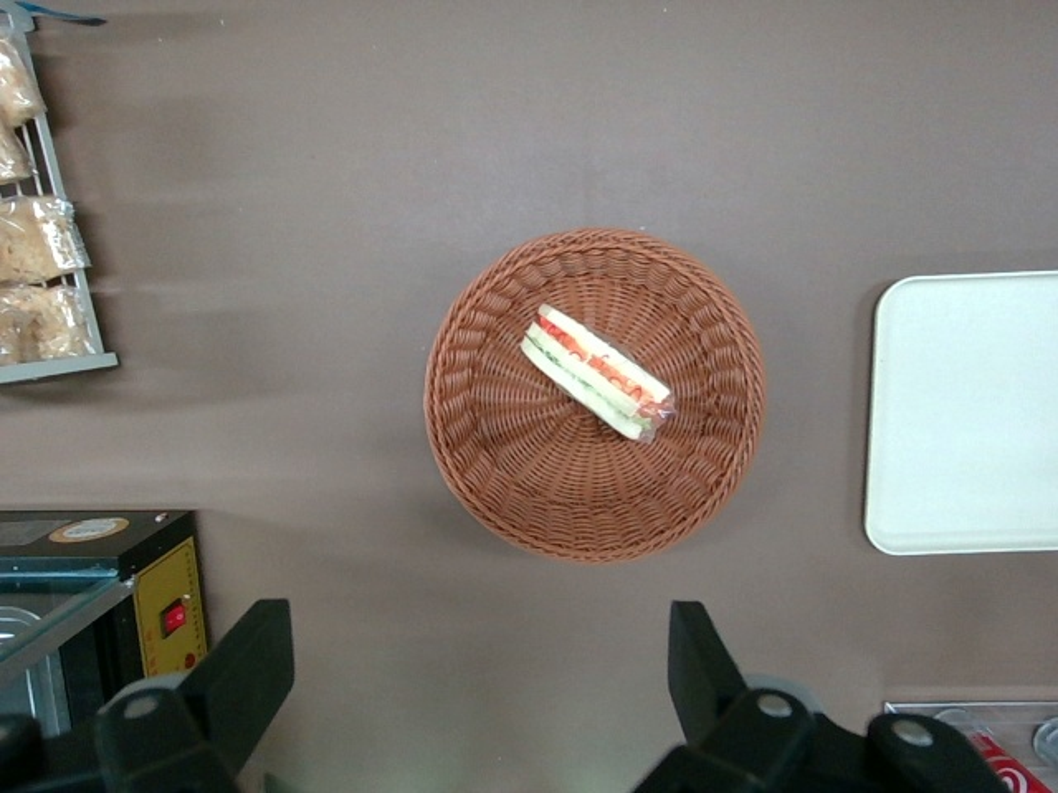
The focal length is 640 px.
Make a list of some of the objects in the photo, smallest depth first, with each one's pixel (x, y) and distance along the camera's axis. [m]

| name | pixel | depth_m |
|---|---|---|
| wrapped sandwich | [602, 379] | 0.504 |
| black yellow toaster oven | [95, 603] | 0.509 |
| packaged bread | [40, 242] | 0.556 |
| packaged bread | [14, 322] | 0.564 |
| gray metal rack | [37, 137] | 0.565 |
| packaged bread | [55, 327] | 0.571 |
| white rectangular tray | [962, 456] | 0.607 |
| brown wicker basket | [528, 461] | 0.609 |
| white rectangular tray | [1012, 726] | 0.654 |

